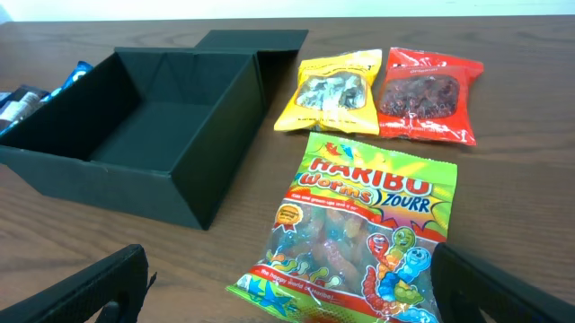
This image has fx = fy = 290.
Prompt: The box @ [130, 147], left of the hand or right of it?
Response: left

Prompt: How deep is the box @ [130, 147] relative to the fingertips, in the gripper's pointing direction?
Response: approximately 0.26m

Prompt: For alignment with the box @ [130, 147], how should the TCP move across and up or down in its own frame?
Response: left: 0.19m, down: 0.06m

